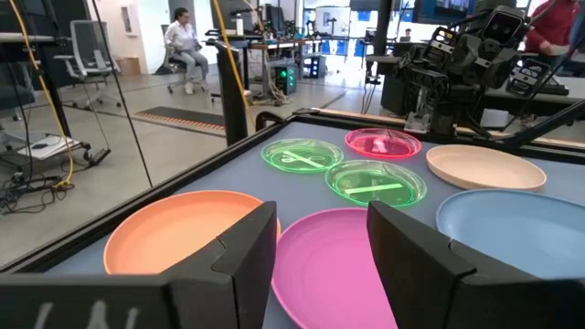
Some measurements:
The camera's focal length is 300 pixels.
(1) fingers to the large light-blue plate at [523, 227] how far
Measure in centimetres. Roughly is fine. Answer in JSON.
Solution: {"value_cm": 40}
(2) What forward advance puts the fingertips level with the pink plate at [327, 288] in centimetres? Roughly is fine. Answer in JSON.
Solution: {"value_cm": 13}
(3) In which lateral direction, left or right, does the pink plate at [327, 288] sit relative to the gripper? Answer in JSON.
Solution: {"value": "right"}
(4) Find the gripper-frame vertical offset from the pointing axis to the pink plate at [327, 288]. Measure in centimetres. Roughly is fine. Answer in JSON. Count down as positive.
Solution: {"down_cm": 15}
